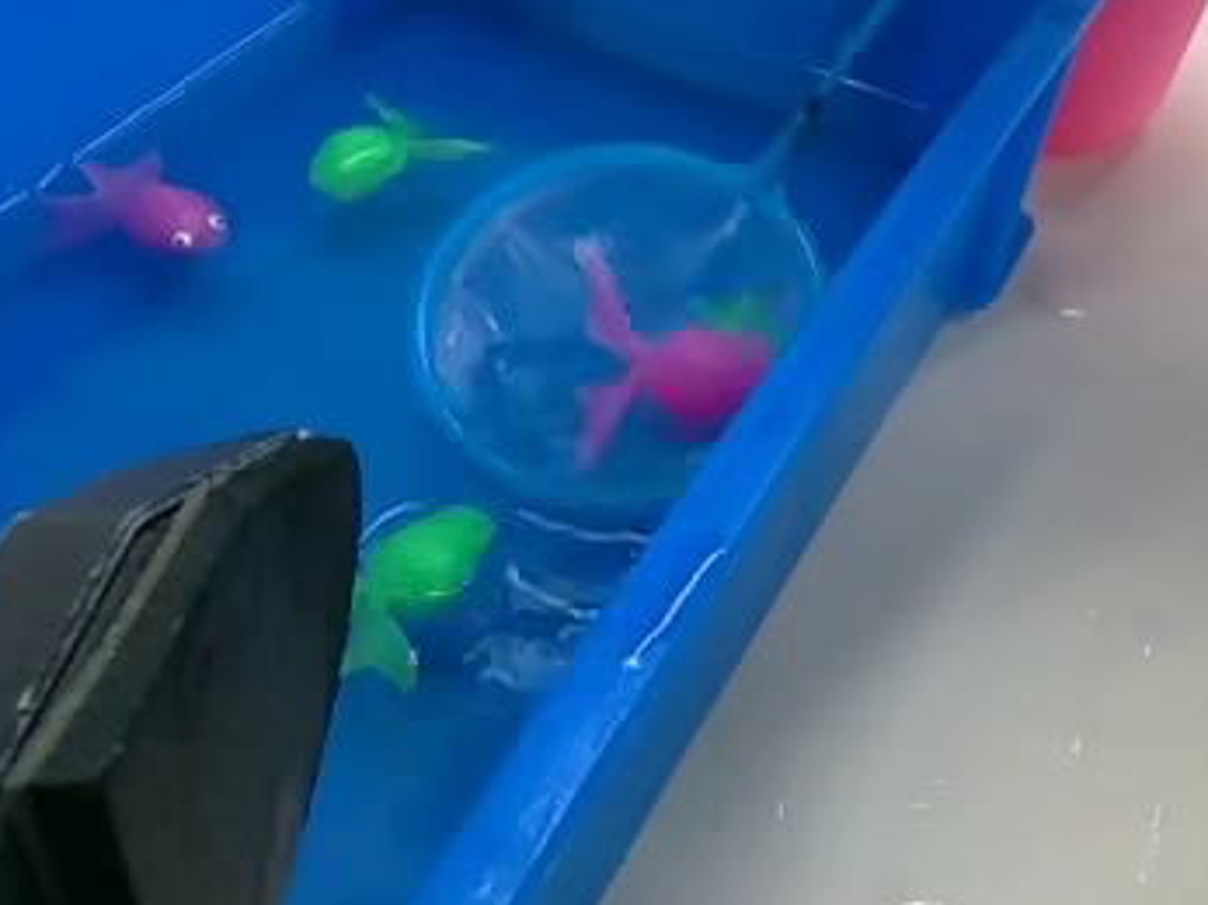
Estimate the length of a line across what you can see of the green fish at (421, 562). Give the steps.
True size ≈ 3.0 cm
Edges: (365, 666), (452, 507)
Apparent size = √((452 - 365)² + (666 - 507)²) = 181 px
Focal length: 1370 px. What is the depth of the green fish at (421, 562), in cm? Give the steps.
Depth = focal length · true size / apparent size = 1370 · 3.0 / 181 = 22.7 cm
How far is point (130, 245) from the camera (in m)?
0.284
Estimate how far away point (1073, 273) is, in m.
0.334
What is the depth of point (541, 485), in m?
0.239
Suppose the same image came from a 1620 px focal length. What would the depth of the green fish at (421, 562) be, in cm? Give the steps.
Depth = focal length · true size / apparent size = 1620 · 3.0 / 181 = 26.9 cm
